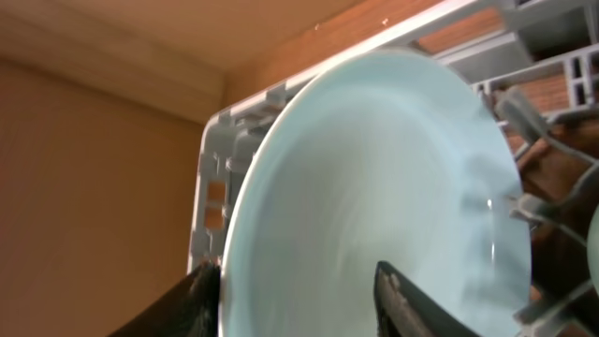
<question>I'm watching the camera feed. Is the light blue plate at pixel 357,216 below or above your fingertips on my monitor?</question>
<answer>above</answer>
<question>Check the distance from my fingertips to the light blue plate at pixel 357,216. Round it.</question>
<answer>5 cm</answer>
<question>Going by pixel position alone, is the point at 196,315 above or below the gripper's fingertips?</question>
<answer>below</answer>
